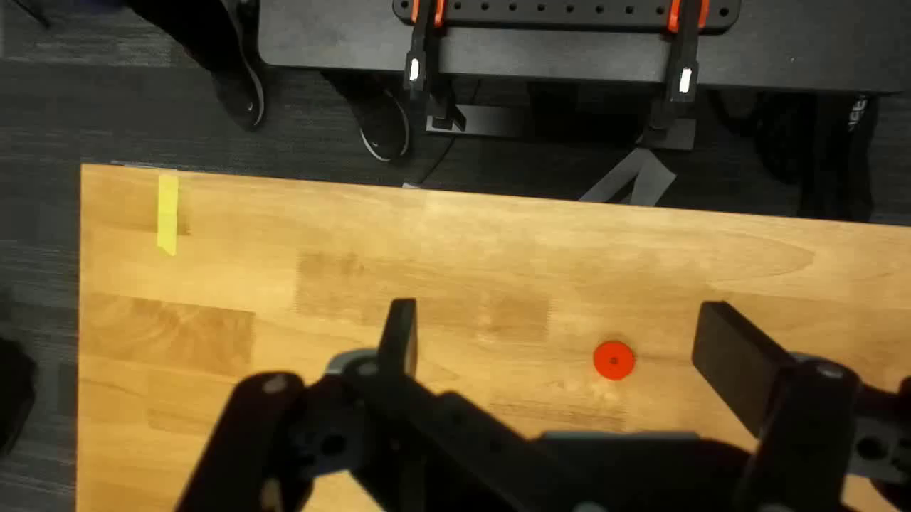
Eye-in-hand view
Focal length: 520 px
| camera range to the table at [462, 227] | 52 cm |
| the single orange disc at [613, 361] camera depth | 50 cm |
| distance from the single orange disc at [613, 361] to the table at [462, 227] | 20 cm |
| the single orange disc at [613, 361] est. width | 4 cm |
